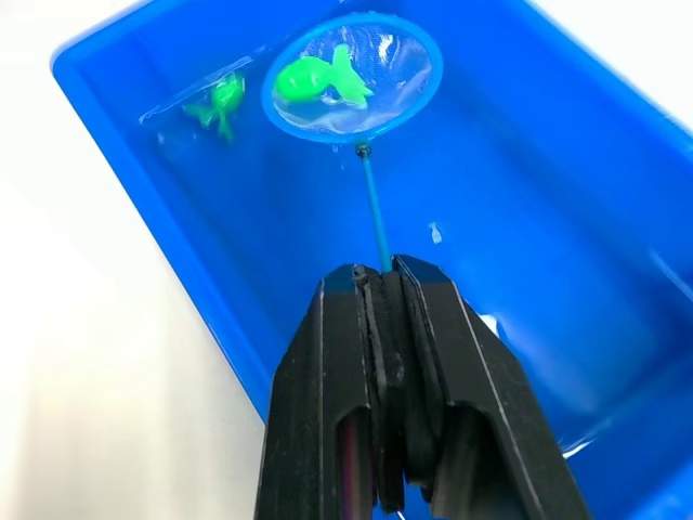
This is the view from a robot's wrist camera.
Can you measure the surface at (573, 51) to the surface at (356, 94)? -> 8.7 cm
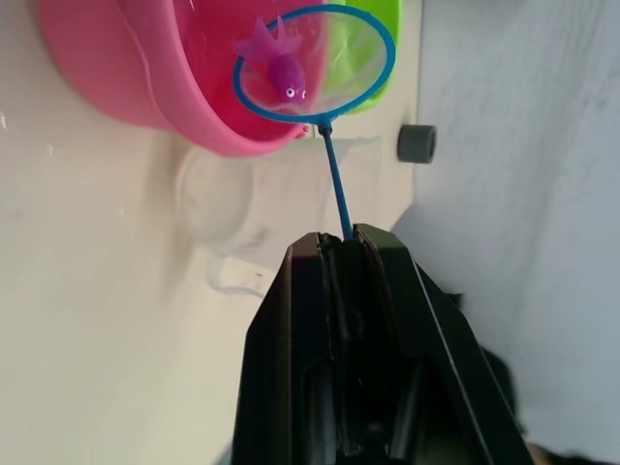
Can you measure the surface at (46, 40) to the surface at (319, 85)? -> 10.8 cm
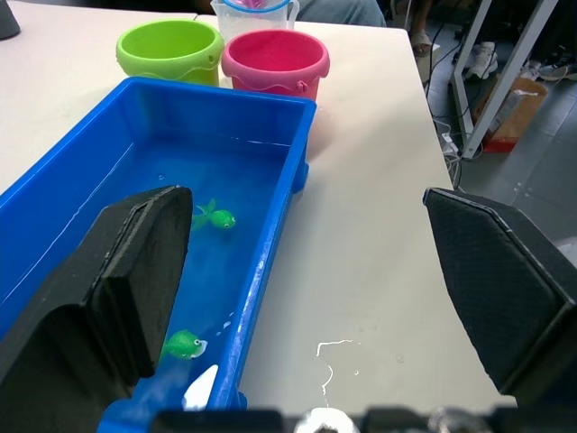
Can you measure the surface at (544, 390) to the surface at (334, 231)? -> 24.2 cm
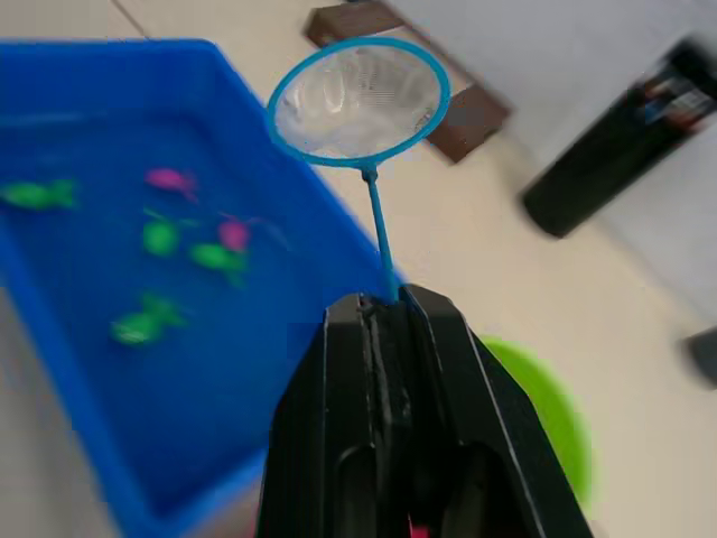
Can you measure the surface at (501, 385) to the surface at (286, 239)? -> 26.5 cm
